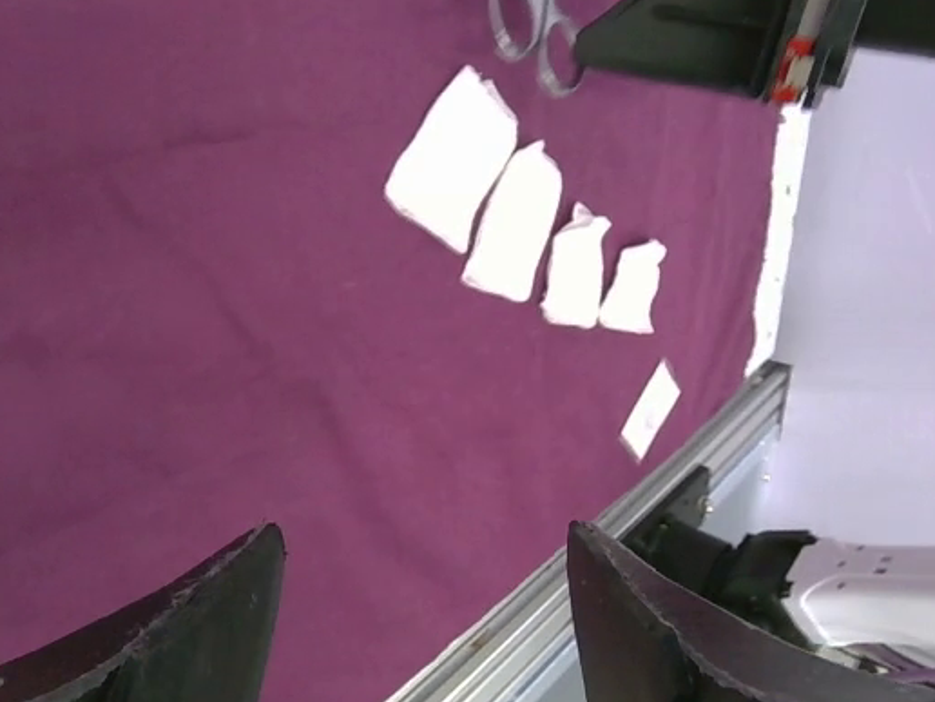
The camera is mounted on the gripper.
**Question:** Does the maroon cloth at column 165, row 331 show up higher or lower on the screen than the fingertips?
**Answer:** Higher.

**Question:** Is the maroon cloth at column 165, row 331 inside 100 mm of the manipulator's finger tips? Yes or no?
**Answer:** No.

